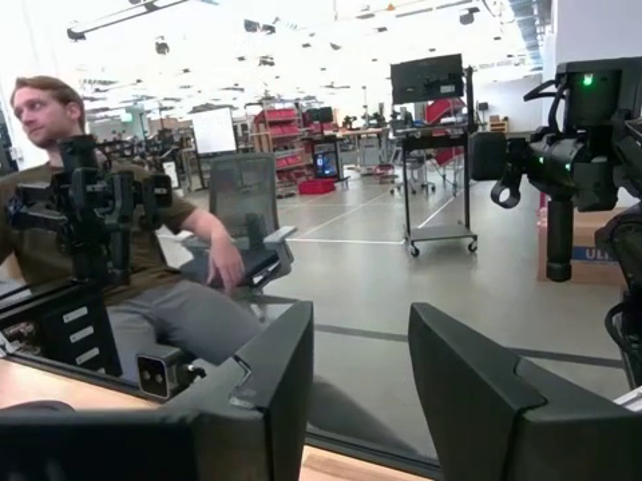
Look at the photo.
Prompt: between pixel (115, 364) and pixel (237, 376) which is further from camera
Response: Pixel (115, 364) lies farther out.

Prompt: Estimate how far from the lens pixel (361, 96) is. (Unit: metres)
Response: 4.37 m.

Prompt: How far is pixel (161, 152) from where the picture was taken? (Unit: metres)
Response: The depth is 4.19 m.

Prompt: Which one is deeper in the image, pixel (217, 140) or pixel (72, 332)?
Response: Probably pixel (217, 140).

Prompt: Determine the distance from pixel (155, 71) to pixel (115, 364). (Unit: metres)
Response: That's roughly 4.00 m.

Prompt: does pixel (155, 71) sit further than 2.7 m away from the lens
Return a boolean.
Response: True

